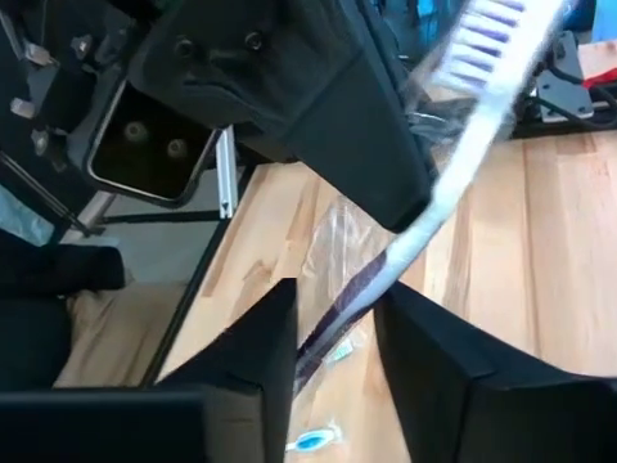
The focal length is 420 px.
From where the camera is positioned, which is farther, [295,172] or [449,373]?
[295,172]

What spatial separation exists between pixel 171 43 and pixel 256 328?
0.256ft

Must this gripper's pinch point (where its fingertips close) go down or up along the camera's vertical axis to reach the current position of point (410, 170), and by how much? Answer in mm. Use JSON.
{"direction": "up", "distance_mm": 31}

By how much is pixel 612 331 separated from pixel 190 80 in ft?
1.233

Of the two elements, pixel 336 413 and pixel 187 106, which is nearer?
pixel 187 106

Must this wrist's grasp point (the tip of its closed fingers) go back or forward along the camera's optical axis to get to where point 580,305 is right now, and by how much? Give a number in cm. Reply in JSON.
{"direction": "forward", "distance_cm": 24.8}

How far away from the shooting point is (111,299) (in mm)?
783

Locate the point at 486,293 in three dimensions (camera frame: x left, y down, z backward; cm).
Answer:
(-16.7, 5.8, -39.3)

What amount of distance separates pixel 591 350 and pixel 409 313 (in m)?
0.332

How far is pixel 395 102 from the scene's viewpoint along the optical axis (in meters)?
0.093

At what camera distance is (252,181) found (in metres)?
0.629

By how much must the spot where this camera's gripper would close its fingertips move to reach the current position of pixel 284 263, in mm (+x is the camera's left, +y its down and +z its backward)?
(38, 20, -393)

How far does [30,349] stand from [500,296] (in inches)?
26.74

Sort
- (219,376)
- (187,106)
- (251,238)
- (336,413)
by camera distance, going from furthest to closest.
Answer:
1. (251,238)
2. (336,413)
3. (187,106)
4. (219,376)

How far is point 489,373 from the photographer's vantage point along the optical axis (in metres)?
0.061

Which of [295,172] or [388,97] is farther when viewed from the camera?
[295,172]

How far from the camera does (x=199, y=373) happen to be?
6.0 centimetres

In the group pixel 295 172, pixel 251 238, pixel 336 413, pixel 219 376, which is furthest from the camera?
pixel 295 172

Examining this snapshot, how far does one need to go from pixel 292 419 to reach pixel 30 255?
0.607 metres

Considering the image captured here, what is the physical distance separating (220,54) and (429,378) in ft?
0.301

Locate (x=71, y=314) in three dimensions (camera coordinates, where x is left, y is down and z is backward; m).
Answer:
(0.447, 0.156, -0.779)

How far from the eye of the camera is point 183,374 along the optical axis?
0.060 meters

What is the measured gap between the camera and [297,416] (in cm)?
37.8

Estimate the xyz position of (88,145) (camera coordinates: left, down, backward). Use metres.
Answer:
(0.076, -0.030, -0.143)

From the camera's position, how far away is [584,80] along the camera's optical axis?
47.5cm

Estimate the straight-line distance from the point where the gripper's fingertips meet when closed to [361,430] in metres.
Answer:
0.287

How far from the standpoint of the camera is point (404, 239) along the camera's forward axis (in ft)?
0.309
